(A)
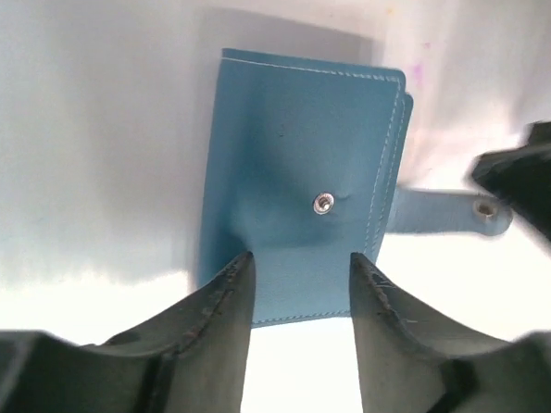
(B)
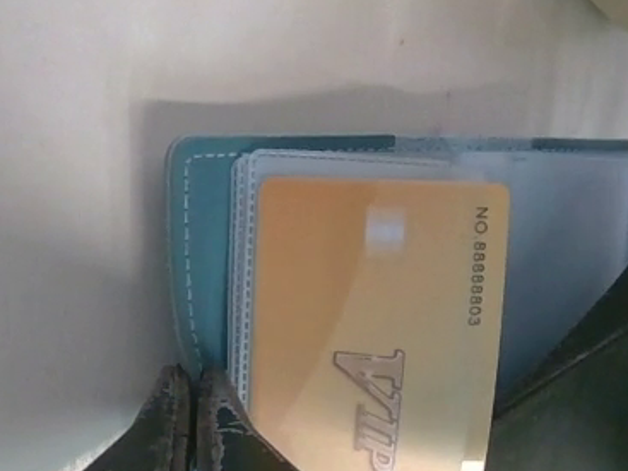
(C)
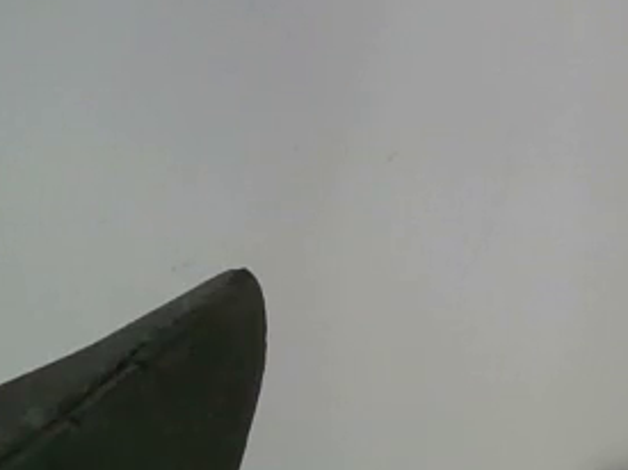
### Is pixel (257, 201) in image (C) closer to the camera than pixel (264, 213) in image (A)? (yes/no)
No.

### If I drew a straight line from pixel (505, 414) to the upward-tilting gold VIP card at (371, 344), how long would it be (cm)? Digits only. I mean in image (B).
4.0

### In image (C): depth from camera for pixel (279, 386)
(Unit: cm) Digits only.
44.6

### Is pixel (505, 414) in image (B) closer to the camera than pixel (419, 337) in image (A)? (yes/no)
No.

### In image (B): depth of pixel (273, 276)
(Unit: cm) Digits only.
13.8

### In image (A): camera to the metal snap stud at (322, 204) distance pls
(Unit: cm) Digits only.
14.9

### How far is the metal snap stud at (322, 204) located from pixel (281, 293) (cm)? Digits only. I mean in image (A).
3.9

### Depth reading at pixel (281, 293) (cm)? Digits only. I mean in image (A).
15.8

